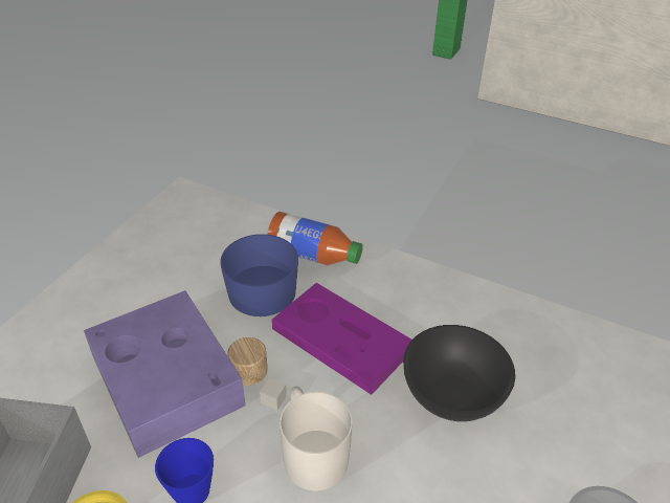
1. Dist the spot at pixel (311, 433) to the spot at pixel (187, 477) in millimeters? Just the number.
140
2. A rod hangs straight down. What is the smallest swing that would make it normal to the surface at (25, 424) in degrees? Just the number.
90
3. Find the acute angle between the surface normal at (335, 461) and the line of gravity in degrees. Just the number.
89
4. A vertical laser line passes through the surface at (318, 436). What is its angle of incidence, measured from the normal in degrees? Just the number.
2
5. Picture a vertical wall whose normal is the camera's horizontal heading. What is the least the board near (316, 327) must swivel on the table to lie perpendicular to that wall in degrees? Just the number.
52
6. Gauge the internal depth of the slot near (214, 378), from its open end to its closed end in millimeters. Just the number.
14
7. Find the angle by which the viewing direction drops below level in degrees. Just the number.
42
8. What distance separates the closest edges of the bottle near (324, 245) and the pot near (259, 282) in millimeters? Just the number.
19
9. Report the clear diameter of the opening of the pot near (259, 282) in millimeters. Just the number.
98
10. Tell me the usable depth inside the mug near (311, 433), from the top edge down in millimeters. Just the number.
68
